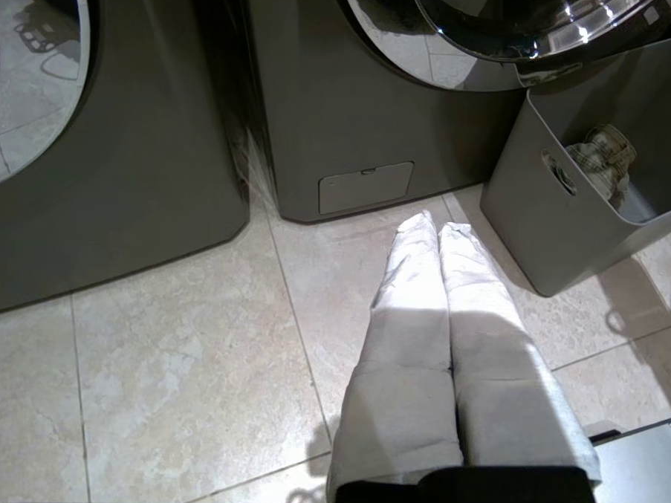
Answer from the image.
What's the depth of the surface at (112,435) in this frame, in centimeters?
74.0 cm
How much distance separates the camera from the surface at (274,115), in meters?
0.647 m
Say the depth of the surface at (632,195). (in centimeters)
92.9 cm
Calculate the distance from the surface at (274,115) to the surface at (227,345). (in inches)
14.8 in
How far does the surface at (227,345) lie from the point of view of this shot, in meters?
0.801 m
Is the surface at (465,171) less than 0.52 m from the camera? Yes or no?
no
